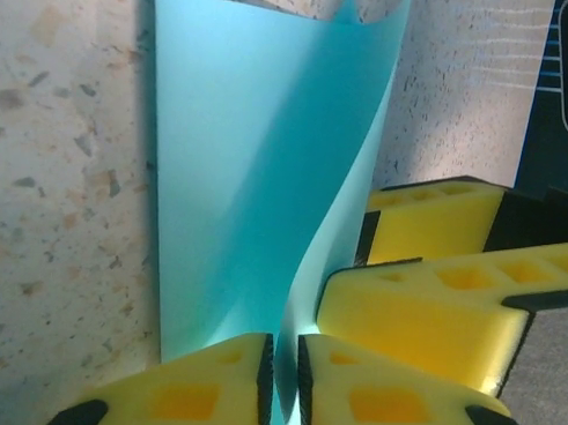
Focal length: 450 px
1. Distance of the paper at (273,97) from the gripper fingertips?
a. 15.6 cm b. 9.3 cm c. 5.5 cm d. 26.3 cm
c
